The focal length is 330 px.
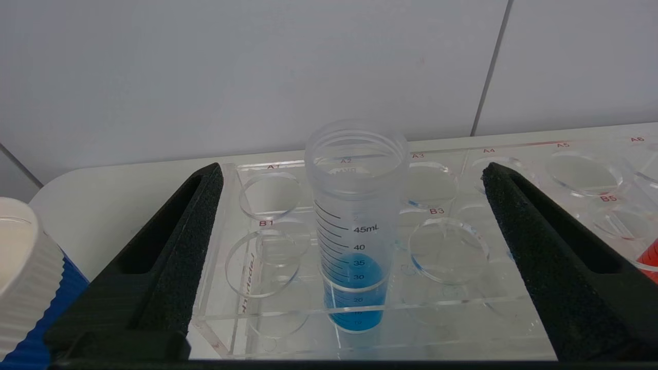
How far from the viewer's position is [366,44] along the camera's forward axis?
0.772 feet

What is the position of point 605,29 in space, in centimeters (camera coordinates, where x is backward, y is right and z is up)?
(-23.8, 20.3, 11.1)

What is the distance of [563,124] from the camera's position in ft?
0.974

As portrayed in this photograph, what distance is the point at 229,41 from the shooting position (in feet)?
0.749

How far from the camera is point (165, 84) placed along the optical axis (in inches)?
9.77

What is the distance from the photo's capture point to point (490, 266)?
19.7 cm

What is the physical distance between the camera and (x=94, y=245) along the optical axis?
243 millimetres

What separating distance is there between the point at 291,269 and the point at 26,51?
0.234m

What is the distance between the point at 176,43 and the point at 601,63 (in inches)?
12.61

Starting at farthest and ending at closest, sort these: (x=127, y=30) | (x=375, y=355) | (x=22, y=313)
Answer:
1. (x=127, y=30)
2. (x=375, y=355)
3. (x=22, y=313)

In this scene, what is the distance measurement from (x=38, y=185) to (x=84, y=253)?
137 millimetres

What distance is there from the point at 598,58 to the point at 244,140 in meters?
0.290

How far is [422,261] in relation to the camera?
204 mm

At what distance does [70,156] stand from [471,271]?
13.23 inches

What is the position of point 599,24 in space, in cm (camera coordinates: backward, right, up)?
(-23.5, 19.6, 11.3)

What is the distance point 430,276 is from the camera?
0.192m

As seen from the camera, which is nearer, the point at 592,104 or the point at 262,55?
the point at 262,55

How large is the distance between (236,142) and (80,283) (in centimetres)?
16.7

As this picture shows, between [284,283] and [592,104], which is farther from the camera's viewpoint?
[592,104]

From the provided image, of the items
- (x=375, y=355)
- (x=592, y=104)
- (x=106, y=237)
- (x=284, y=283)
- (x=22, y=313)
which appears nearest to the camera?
(x=22, y=313)

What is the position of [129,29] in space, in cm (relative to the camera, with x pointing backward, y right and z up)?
(-21.9, -13.0, 10.2)

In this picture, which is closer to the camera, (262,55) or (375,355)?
(375,355)

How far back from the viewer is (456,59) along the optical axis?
0.807 feet
